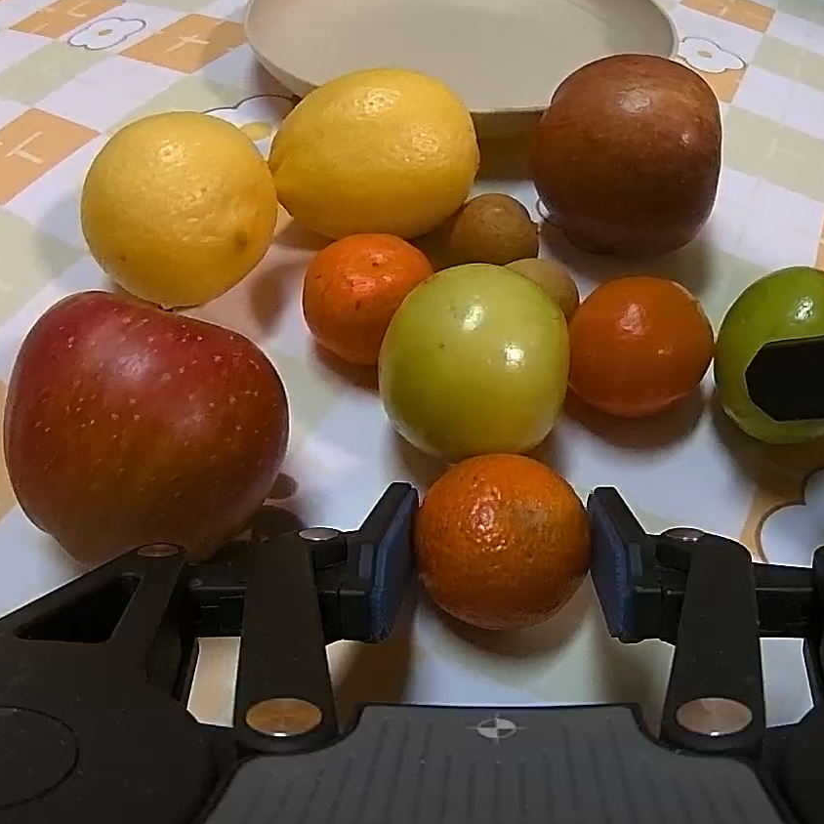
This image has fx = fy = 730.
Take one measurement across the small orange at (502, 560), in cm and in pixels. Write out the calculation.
Real span ≈ 3.6 cm
Opposite edges: (502, 453), (502, 631)
Span in pixels = 631 − 453 = 178 px
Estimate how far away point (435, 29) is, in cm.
33.9
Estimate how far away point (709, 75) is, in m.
0.346
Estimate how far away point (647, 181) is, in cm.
21.1
